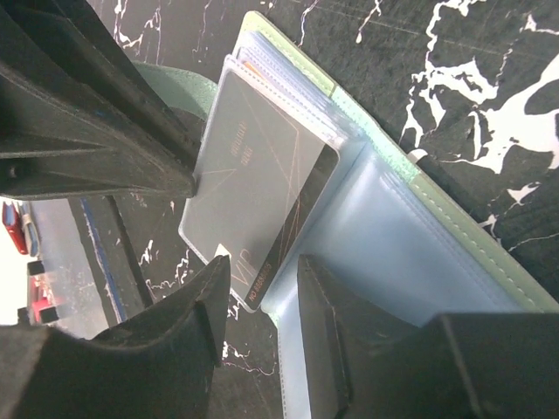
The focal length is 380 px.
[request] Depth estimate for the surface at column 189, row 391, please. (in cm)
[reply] approximately 6.2 cm
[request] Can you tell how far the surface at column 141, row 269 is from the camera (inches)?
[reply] approximately 12.3 in
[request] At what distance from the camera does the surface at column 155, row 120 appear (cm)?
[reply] approximately 15.7 cm
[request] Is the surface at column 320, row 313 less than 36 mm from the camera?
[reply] no
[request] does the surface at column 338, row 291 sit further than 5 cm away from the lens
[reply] yes
